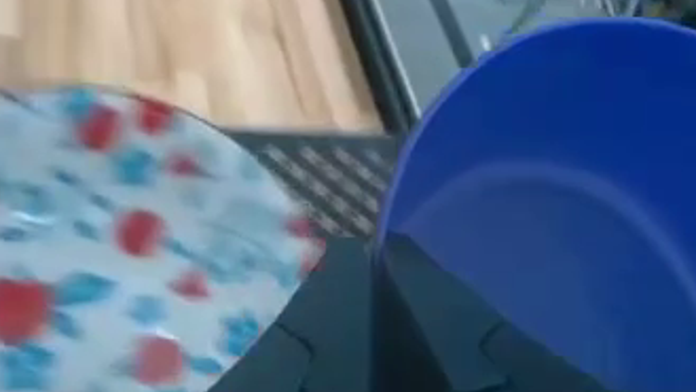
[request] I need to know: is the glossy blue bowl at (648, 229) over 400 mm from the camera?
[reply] no
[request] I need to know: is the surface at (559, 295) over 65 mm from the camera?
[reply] yes
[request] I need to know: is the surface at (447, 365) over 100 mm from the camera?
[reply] no
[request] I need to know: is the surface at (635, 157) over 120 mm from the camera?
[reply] yes
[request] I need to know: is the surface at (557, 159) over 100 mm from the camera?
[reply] yes
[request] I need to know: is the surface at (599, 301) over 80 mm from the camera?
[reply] yes
